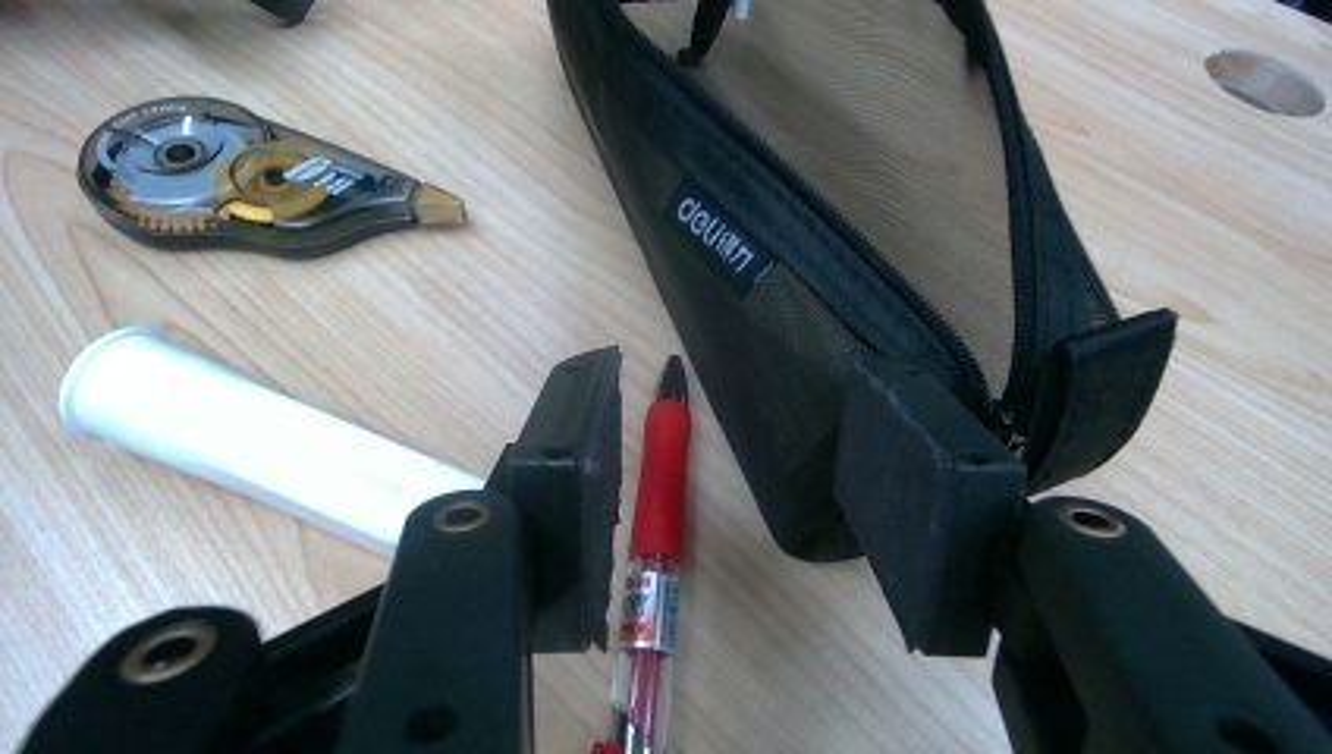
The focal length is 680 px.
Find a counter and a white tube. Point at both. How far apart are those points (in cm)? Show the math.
Counter: pixel (472, 315), depth ≈ 18.6 cm
White tube: pixel (252, 438), depth ≈ 13.9 cm
Difference in the image plane ≈ 4.4 cm
Depth difference = 18.6 − 13.9 = 4.7 cm
Total distance = √(difference in the image plane² + depth difference²) = √(4.4² + 4.7²) = 6.4 cm
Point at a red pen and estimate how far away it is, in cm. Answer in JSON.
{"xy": [661, 472], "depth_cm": 15.8}
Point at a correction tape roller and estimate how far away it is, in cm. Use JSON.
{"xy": [252, 177], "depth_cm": 18.8}
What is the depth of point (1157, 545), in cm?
6.6
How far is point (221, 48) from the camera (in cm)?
23.8
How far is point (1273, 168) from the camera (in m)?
0.264
